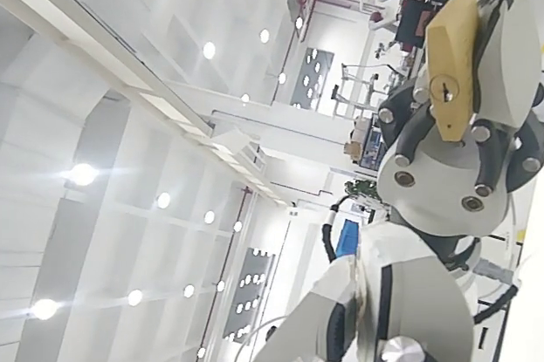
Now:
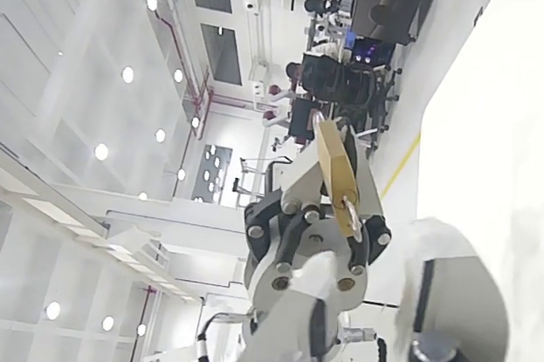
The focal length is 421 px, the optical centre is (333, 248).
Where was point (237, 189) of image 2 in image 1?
[336, 97]
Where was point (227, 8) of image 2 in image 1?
out of view
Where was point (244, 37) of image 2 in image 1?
out of view
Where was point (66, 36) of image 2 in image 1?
out of view
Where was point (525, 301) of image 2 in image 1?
out of view
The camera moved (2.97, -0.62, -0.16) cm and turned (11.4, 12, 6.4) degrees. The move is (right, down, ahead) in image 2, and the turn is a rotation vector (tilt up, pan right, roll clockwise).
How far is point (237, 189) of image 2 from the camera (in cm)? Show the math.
Match in image 1: (336, 97)
Lens distortion: small
With the camera's turn undone = (336, 97) rotated by (-11.4, -12, -6.4) degrees = (237, 189)
Parallax in x = 237 - 237 = 0 px, too small to triangulate
Depth ≈ 547.0 cm
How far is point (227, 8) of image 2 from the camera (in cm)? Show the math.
Match in image 1: out of view, so can't triangulate
Depth ≈ 545.8 cm
